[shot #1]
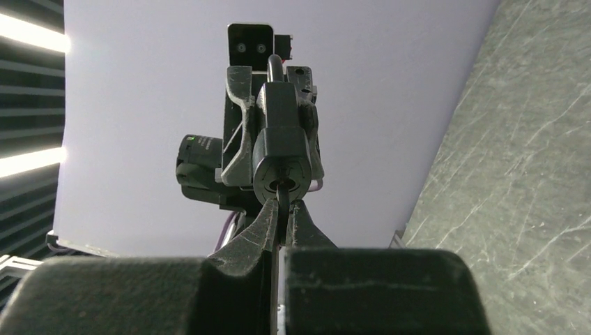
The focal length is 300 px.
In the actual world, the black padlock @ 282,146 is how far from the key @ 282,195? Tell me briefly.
Best guess: 0.022m.
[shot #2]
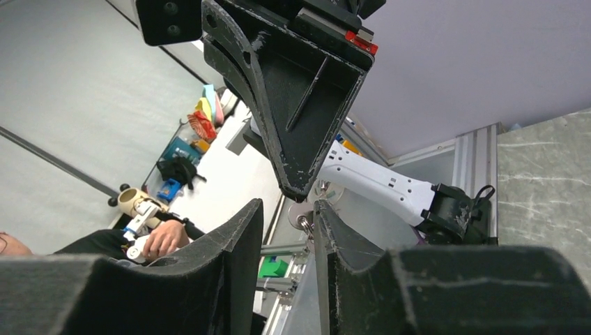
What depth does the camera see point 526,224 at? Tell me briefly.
0.496m from the camera.
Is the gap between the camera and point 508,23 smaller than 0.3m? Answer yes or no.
No.
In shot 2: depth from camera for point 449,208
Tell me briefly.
Roughly 0.461m.
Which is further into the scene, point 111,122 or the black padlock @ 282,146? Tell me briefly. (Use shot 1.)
Point 111,122 is further.
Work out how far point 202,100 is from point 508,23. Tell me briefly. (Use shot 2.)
Estimated: 2.904m.
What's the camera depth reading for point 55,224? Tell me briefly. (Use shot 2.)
It's 2.160m away.
